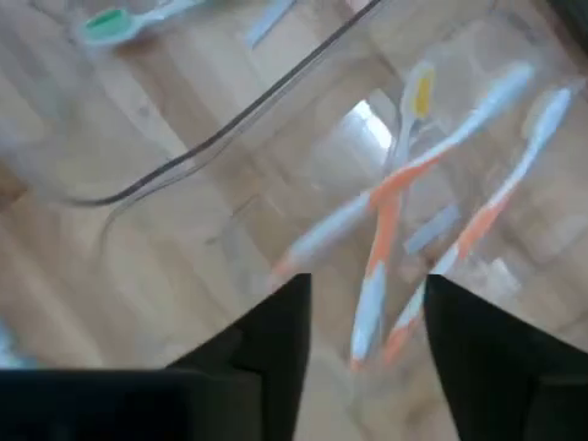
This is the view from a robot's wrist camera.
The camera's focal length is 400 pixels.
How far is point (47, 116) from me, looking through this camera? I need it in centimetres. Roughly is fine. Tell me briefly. The camera sees point (47, 116) at a depth of 27 centimetres.
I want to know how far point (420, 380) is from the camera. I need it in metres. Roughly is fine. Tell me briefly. Point (420, 380) sits 0.24 metres from the camera.
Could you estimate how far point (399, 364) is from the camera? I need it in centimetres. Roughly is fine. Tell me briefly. In camera coordinates, point (399, 364) has a depth of 24 centimetres.
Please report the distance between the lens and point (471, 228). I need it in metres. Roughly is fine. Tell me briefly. Seen from the camera, point (471, 228) lies at a depth of 0.23 metres.
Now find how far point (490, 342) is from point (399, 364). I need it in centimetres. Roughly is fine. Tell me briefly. The vector from point (399, 364) to point (490, 342) has a length of 19 centimetres.
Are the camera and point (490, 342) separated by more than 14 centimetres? No
